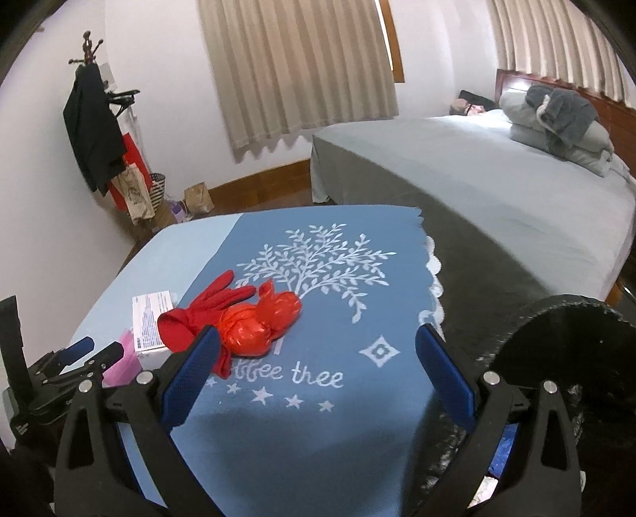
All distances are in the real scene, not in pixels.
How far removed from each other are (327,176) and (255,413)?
145.4 cm

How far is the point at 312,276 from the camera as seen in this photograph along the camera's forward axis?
0.954 ft

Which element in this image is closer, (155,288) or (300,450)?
(300,450)

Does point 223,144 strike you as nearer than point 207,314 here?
No

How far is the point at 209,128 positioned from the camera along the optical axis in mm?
1652

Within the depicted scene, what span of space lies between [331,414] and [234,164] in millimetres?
2123

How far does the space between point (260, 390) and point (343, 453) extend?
0.09m

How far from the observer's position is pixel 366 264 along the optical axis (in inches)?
11.45

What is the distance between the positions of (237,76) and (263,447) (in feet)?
6.96

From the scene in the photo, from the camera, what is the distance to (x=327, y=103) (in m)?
1.72

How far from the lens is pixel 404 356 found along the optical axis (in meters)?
0.19

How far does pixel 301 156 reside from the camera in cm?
202.1

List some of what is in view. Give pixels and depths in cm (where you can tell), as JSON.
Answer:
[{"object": "red bag", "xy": [262, 322], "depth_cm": 20.2}, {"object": "black lined trash bin", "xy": [557, 358]}, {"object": "pouch", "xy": [126, 360], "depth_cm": 19.1}, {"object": "carton", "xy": [151, 318], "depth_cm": 21.6}, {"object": "grey bed", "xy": [496, 191], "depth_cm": 46.7}]

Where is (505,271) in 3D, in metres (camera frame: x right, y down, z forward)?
(0.351, 0.019, 0.364)

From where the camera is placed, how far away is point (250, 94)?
1532mm

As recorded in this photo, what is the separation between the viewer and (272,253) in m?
0.34

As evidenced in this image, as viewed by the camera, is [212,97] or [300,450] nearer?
[300,450]

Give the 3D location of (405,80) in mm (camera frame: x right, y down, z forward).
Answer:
(832, -1757, 1785)
